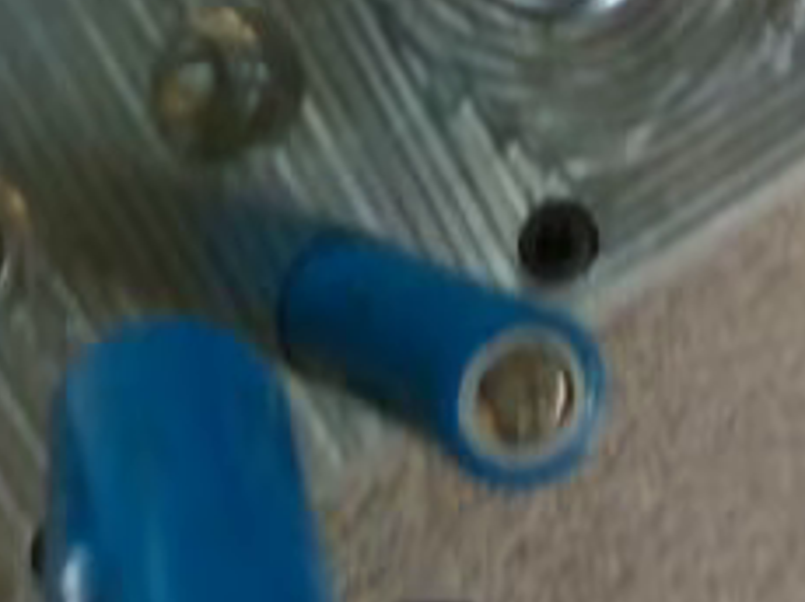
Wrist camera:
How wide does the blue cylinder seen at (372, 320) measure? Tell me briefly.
The blue cylinder seen at (372, 320): about 15 mm.
